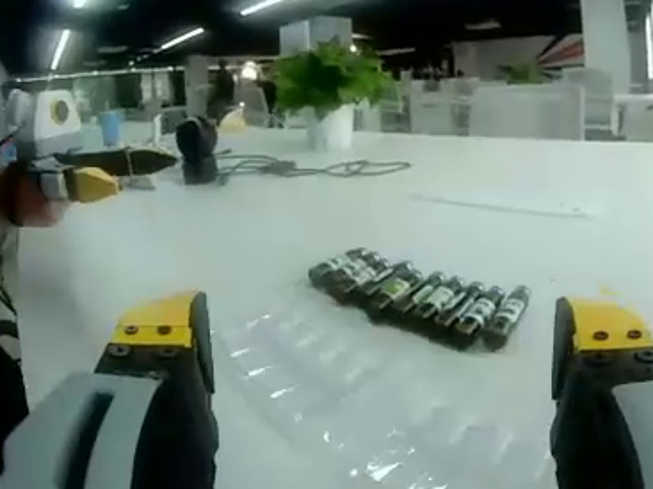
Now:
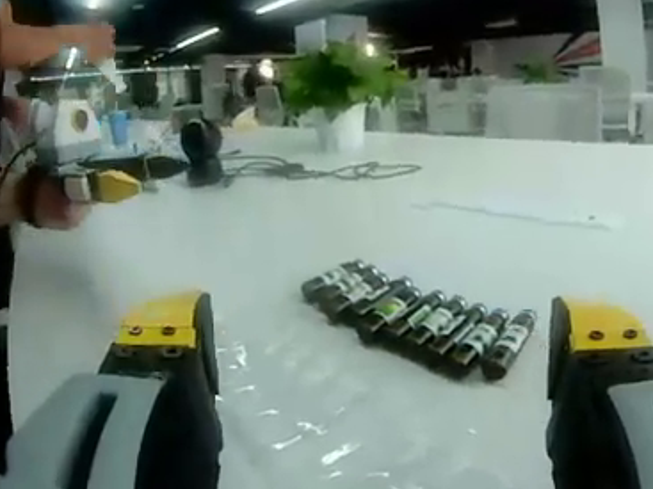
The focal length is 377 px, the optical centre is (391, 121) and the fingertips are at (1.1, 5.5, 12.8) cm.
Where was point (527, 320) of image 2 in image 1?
[523, 295]
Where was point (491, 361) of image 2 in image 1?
[493, 331]
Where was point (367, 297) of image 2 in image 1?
[372, 280]
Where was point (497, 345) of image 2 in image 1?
[497, 317]
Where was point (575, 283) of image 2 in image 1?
[566, 269]
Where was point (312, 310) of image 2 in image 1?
[320, 293]
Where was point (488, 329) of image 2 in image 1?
[487, 303]
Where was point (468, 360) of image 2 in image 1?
[471, 330]
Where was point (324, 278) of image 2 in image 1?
[330, 264]
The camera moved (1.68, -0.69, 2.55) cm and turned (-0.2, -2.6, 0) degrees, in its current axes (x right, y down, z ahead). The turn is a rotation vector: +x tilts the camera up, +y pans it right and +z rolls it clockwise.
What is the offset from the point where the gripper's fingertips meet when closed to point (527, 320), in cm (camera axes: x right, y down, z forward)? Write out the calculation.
Same point in image 1: (523, 295)
Lens distortion: too large to triangulate
Depth ≈ 22.7 cm
Right of the camera ≈ 9.6 cm
Down from the camera ≈ 14.1 cm
Offset = (right, down, depth) − fingertips = (9.6, 14.1, 22.7) − (1.1, 5.5, 12.8) = (8.5, 8.6, 9.9) cm
Between the fingers? no
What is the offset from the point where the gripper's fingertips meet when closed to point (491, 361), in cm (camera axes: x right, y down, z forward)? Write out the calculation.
Same point in image 1: (493, 331)
Lens distortion: too large to triangulate
Depth ≈ 19.1 cm
Right of the camera ≈ 6.1 cm
Down from the camera ≈ 14.7 cm
Offset = (right, down, depth) − fingertips = (6.1, 14.7, 19.1) − (1.1, 5.5, 12.8) = (5.0, 9.2, 6.3) cm
Between the fingers? no
